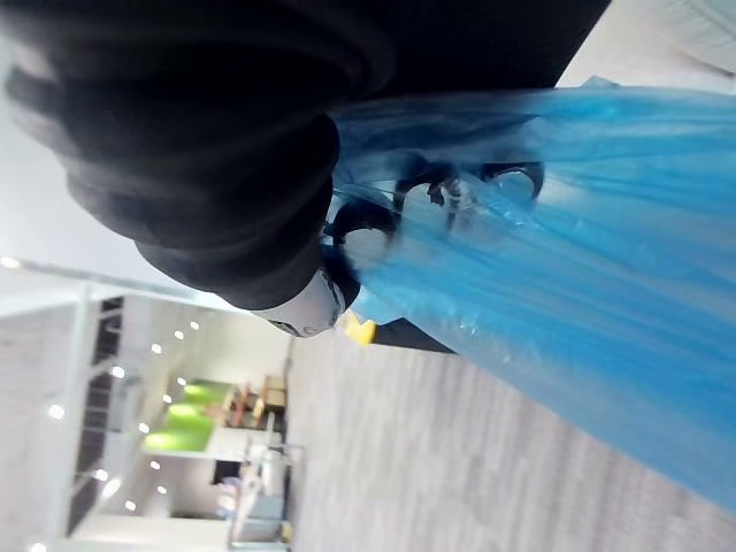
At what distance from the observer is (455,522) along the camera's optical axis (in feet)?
4.050

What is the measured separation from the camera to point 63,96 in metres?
0.095

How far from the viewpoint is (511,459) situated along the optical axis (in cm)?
103.2

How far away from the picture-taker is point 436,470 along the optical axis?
1425mm

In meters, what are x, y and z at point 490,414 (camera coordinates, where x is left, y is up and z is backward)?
(-0.439, -0.416, -1.153)

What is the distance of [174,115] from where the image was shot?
105 mm

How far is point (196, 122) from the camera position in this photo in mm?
107

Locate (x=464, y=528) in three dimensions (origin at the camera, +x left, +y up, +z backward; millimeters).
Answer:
(-361, -819, -1185)

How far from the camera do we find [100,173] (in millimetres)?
118

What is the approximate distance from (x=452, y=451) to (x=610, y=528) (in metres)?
0.633

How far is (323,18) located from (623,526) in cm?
100.4

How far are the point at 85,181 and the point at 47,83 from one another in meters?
0.038

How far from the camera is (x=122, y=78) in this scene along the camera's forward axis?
0.327 feet

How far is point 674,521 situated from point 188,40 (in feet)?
3.133

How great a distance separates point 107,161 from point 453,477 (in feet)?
4.809

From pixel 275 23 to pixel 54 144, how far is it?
7.7 cm

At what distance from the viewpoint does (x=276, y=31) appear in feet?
0.330

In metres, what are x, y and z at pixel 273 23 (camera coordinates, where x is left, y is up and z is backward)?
(0.024, 0.075, -0.098)
